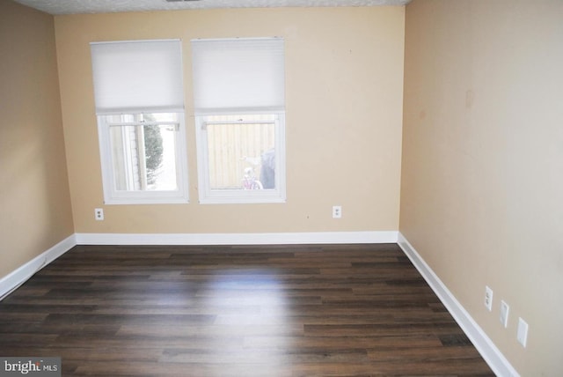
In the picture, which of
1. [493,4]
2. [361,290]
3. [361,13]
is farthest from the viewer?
[361,13]

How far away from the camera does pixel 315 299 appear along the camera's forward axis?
2.81 m

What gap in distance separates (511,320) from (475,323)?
409 mm

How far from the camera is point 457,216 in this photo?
98.1 inches

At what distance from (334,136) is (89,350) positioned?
2.79 meters

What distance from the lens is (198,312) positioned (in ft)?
8.73

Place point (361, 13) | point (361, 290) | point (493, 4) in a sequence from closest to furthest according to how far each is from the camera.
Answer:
point (493, 4), point (361, 290), point (361, 13)

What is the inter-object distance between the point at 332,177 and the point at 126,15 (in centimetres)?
265

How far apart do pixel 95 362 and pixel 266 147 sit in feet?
8.06

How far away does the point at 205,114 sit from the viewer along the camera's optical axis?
3.71 m

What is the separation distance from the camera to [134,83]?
369 cm

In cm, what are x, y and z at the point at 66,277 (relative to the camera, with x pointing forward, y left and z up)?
(326, 195, -81)

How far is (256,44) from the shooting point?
3605mm

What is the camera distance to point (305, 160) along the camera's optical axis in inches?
150

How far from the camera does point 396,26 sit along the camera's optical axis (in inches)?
140

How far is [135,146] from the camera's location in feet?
12.9

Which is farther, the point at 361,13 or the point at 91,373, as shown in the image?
the point at 361,13

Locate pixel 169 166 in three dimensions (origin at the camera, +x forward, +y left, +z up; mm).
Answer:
(3918, 1218, 244)

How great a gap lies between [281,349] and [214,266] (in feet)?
4.60

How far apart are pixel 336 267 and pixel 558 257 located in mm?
2007

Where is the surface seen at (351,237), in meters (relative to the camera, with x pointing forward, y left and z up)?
(3.94, -0.76, -0.53)

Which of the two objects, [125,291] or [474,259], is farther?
[125,291]

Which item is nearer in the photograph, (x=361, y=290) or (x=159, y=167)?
(x=361, y=290)
